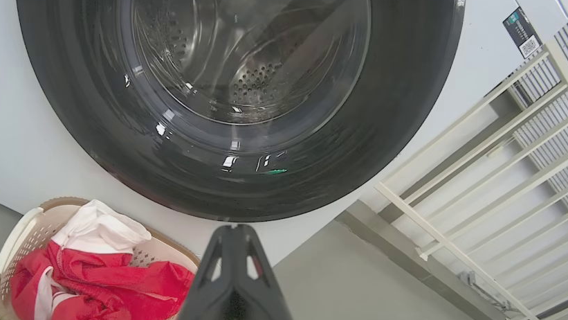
Relative to the camera, the door at pixel (245, 59) sits at a depth of 47.2 cm.
The camera's distance to the white railing at pixel (528, 210) comes out to 187.3 cm.
Comparing the point at (512, 133) with the point at (240, 209), the nearer to the camera is the point at (240, 209).
Of the point at (512, 161) and the point at (492, 39), the one sitting further away is the point at (512, 161).
The camera's distance to the point at (261, 208) comes out to 49.6 cm.
The point at (240, 209) lies at a distance from the point at (31, 217) of about 28.4 cm.
The point at (31, 217) appears at a camera distance of 39.8 cm.
